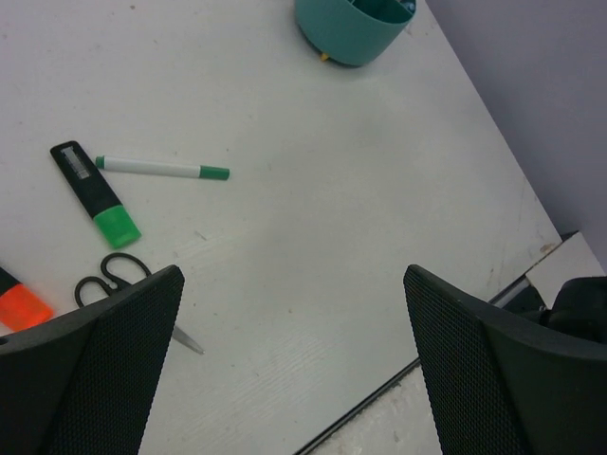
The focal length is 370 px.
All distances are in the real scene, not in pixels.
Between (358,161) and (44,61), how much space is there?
347 millimetres

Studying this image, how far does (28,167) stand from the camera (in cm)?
31.0

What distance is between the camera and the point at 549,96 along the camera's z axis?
61.4cm

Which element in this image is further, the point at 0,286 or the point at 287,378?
the point at 287,378

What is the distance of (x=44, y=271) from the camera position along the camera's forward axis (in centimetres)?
29.1

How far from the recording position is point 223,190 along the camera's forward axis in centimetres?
38.2

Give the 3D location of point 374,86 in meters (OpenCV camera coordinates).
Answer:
(0.095, -0.211, 0.540)

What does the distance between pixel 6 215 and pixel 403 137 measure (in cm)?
46.4

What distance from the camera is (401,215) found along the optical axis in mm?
481

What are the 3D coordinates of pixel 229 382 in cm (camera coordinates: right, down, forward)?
(-7.1, 13.5, 32.5)

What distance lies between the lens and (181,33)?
1.382 ft

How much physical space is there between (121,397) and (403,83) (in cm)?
58.1

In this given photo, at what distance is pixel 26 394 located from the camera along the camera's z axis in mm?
68

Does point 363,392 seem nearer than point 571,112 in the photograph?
Yes

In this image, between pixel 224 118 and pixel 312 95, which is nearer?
pixel 224 118

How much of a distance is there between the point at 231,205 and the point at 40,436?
0.317 meters

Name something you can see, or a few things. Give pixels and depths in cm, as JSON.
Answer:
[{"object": "green highlighter", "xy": [97, 194], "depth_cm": 31.3}, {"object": "orange highlighter", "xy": [19, 306], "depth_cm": 26.6}, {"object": "white pen", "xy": [161, 169], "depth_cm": 35.6}]

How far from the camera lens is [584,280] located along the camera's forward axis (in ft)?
1.344
